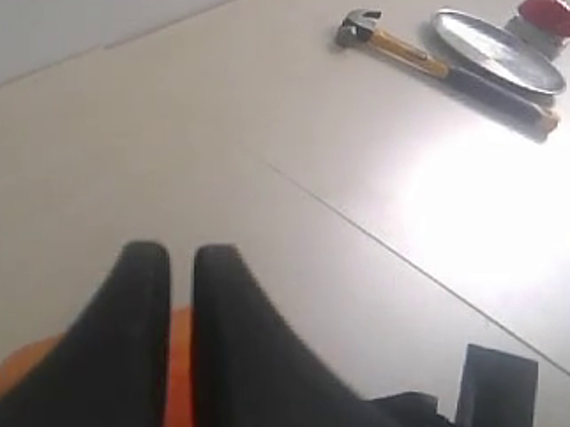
Question: How far is the table near (x=498, y=210) away from point (x=442, y=32) (cm)?
Answer: Around 34.2 cm.

Question: How far is point (x=555, y=78) away from point (x=364, y=344) (cm)?
Answer: Around 64.0 cm.

Question: How far is point (x=343, y=235) away from point (x=514, y=99) (cm)?
Answer: Around 40.2 cm.

Question: How far is point (x=187, y=20) away from point (x=569, y=420) (cm)?
Answer: Around 49.1 cm.

Question: Estimate how far from the lens point (x=514, y=99) is. Answer in cm.
Answer: Around 99.3 cm.

Question: How far off is point (x=364, y=344) from whoever took this picture (cm)?
Answer: Around 59.6 cm.

Question: Tell me the distance from the viewpoint to point (x=555, y=78). Answer in cm.
Answer: Around 111.1 cm.

Question: Distance from camera: which is greater, point (x=343, y=235) or point (x=187, y=20)?
Answer: Point (x=187, y=20).

